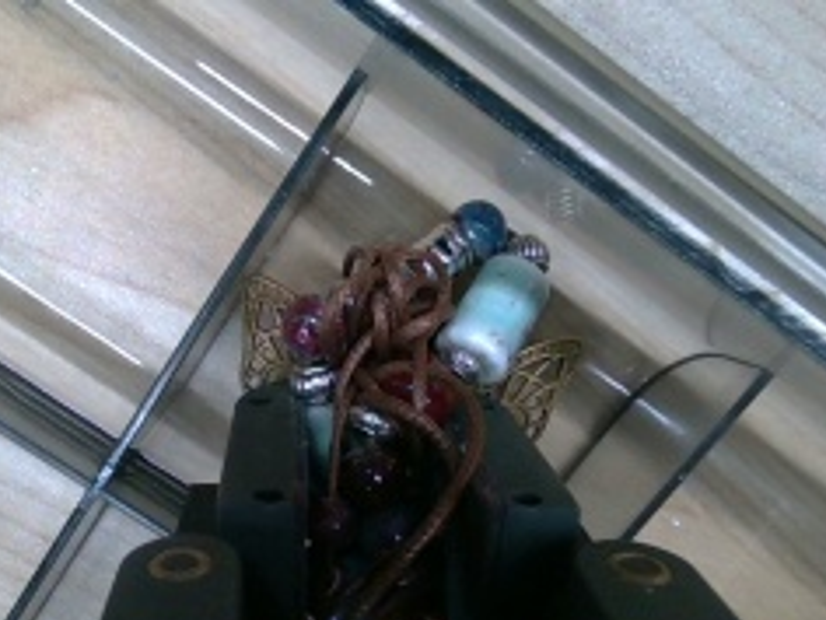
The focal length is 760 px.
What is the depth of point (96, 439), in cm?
12.3
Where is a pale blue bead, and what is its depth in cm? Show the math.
Pixel: (488, 331)
Endpoints: (465, 366), (531, 267)
Size in pixels = √((531 - 465)² + (366 - 267)²) = 119 px
True size ≈ 1.4 cm
Distance from the camera = focal length · true size / size in pixels = 760 · 1.4 / 119 = 8.9 cm
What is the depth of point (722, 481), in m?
0.117
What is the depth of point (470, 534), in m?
0.080
